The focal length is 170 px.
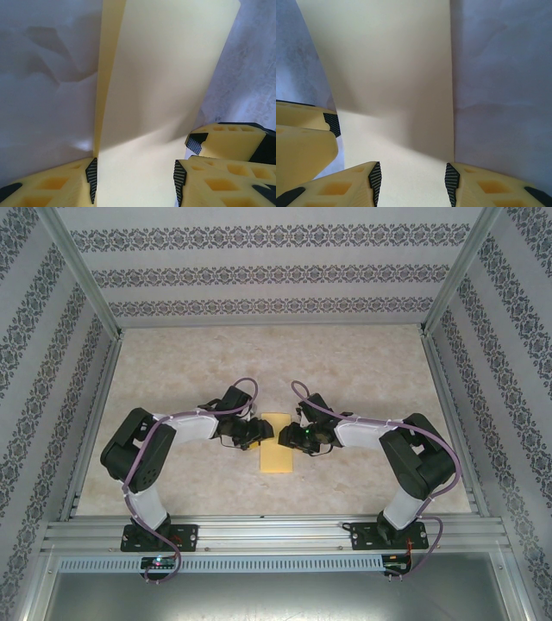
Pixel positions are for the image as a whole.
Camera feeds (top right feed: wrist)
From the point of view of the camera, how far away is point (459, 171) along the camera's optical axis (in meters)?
0.077

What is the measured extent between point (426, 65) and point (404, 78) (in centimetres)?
1.5

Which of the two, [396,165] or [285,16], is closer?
[396,165]

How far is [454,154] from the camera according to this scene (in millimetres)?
87

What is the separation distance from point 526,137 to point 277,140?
4.01 inches

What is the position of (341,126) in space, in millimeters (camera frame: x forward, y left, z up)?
(145, 62, -18)

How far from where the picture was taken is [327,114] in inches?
5.27

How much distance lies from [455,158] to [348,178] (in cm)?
5.2

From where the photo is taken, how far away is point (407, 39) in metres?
0.084

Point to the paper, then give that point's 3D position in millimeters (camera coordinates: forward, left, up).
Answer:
(389,65), at (96, 14, 23)

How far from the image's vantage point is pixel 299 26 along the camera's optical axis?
0.143 m

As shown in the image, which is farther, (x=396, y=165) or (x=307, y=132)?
(x=396, y=165)

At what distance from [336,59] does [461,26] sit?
0.306 ft

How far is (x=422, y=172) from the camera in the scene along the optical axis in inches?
4.07

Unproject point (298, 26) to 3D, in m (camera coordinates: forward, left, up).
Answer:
(0.144, 0.100, 0.068)

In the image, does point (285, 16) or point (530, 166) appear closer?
point (530, 166)

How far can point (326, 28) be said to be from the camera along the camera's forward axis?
0.398 ft

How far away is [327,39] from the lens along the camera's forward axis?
12.4 cm
